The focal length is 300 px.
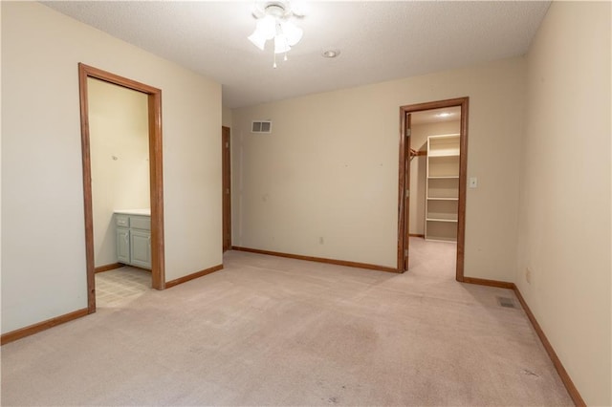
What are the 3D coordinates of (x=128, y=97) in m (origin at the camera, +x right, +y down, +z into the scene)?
(-2.44, -1.45, 4.12)

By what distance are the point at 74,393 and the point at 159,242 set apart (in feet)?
5.66

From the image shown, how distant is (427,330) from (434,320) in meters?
0.21

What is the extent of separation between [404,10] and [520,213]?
2225mm

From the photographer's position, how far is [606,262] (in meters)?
1.26

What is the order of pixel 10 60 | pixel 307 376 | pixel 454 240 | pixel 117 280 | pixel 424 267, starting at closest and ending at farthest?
pixel 307 376, pixel 10 60, pixel 117 280, pixel 424 267, pixel 454 240

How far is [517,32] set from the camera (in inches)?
101

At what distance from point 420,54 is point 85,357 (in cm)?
369

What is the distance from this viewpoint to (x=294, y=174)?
4.61 metres

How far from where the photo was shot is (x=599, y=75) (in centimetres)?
140

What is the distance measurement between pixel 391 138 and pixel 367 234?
4.26 feet

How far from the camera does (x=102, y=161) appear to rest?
12.6 ft

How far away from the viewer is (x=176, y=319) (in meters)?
2.42

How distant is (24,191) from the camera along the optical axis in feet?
6.99

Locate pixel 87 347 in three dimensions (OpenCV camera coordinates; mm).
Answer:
(-1455, 958, 1996)

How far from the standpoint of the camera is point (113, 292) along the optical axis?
305 cm

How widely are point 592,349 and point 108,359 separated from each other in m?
2.58

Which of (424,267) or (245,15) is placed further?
(424,267)

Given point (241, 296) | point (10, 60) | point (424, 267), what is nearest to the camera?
point (10, 60)

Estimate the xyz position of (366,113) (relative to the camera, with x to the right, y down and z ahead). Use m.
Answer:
(0.80, -1.19, 3.96)

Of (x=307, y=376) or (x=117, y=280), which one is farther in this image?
(x=117, y=280)

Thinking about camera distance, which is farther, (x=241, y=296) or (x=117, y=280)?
(x=117, y=280)

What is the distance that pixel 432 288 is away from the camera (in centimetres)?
324
